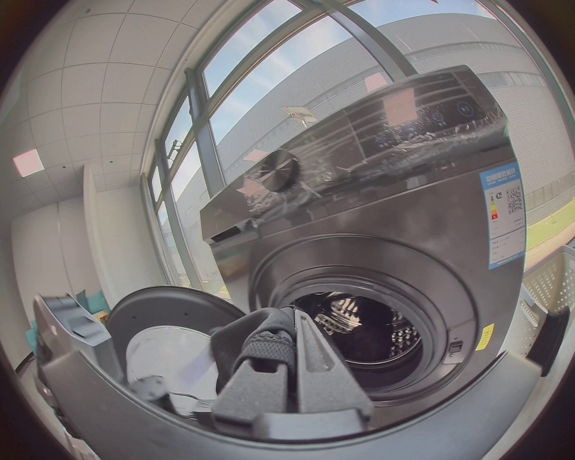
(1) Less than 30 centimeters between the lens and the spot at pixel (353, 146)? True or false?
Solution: True.
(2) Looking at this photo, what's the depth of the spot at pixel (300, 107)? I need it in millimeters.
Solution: Roughly 820 millimeters.
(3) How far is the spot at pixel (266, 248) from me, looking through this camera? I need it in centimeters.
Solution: It's roughly 26 centimeters from the lens.
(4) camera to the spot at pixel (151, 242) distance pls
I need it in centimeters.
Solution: The depth is 263 centimeters.
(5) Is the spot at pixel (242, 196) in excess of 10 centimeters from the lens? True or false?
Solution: True.
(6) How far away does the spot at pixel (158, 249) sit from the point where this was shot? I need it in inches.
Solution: About 104 inches from the camera.
